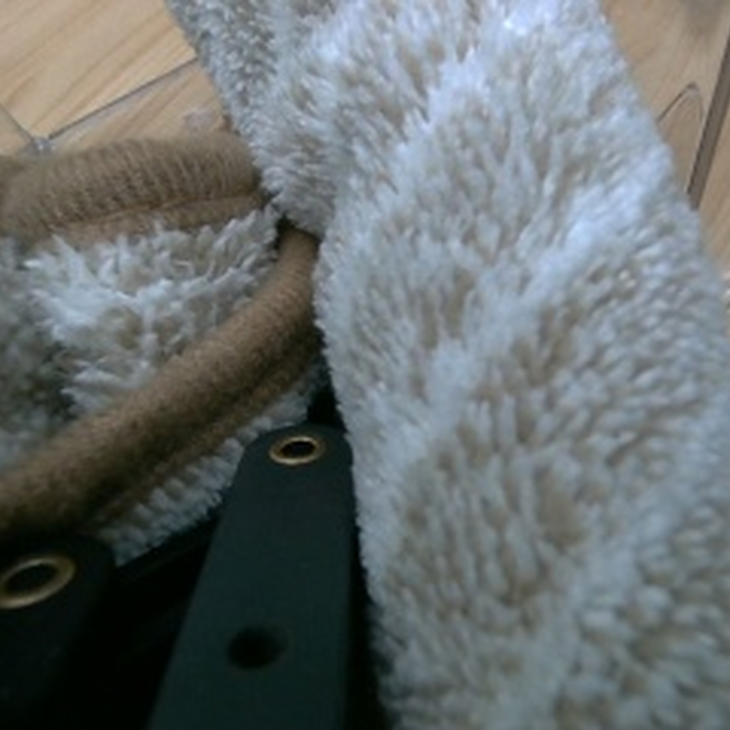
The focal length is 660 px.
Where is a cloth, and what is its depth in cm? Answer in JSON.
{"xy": [591, 591], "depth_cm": 5.6}
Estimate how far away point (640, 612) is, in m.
0.055
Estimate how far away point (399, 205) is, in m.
0.078
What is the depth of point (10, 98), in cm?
18.0
